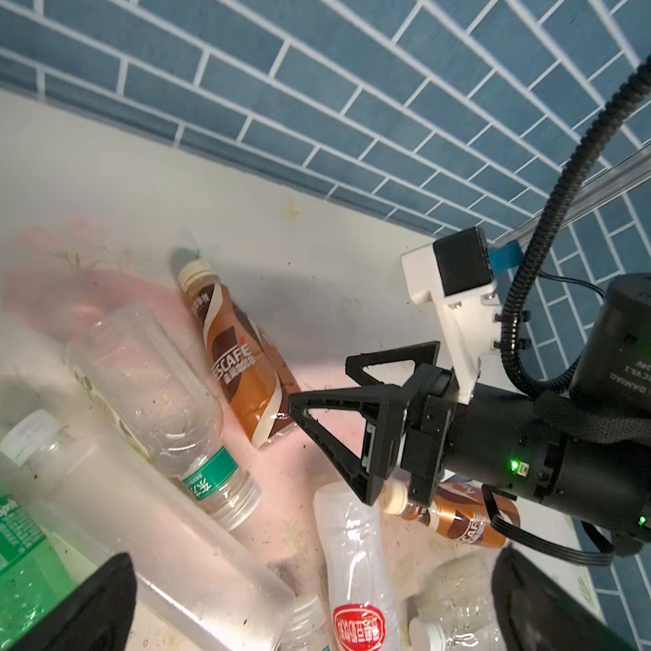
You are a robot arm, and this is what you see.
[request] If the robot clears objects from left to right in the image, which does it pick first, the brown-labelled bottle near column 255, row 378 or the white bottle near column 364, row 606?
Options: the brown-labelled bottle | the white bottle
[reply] the brown-labelled bottle
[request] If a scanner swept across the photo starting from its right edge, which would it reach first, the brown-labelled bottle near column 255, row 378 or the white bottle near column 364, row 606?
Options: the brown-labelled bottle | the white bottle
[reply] the white bottle
